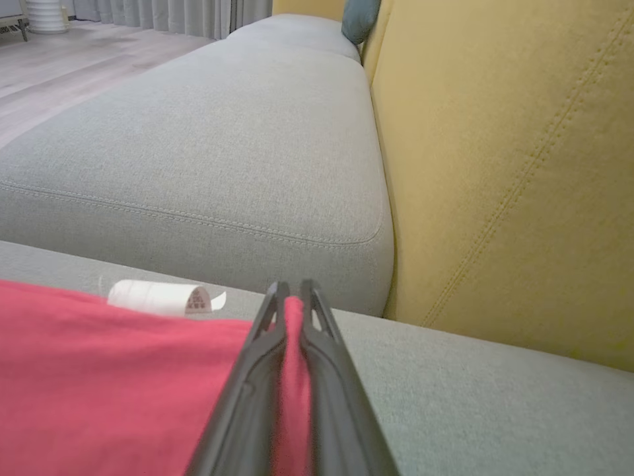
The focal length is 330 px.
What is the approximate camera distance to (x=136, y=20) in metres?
3.04

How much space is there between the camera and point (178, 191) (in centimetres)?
37.3

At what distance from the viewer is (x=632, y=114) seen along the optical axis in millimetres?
218

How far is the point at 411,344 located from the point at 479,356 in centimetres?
5.5

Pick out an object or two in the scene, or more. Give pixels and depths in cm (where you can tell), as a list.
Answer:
- white tag (157,298)
- yellow backrest (527,165): 26.2 cm

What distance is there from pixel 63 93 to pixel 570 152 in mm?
1979

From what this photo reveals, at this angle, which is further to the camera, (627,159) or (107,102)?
(107,102)

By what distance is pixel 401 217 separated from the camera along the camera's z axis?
45.3 centimetres

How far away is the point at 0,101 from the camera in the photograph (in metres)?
1.33

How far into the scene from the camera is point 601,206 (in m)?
0.25

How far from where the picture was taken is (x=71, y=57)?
1994 mm

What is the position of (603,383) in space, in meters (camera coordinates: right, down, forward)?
(0.223, 0.113, 0.254)

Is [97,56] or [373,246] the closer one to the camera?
[373,246]

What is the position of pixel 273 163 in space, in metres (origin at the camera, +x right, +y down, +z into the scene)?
(-0.058, -0.097, 0.434)

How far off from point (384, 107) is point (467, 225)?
0.55 meters

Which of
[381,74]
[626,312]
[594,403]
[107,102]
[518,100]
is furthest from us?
[381,74]

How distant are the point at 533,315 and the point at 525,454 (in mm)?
171

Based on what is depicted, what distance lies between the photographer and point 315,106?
654 mm
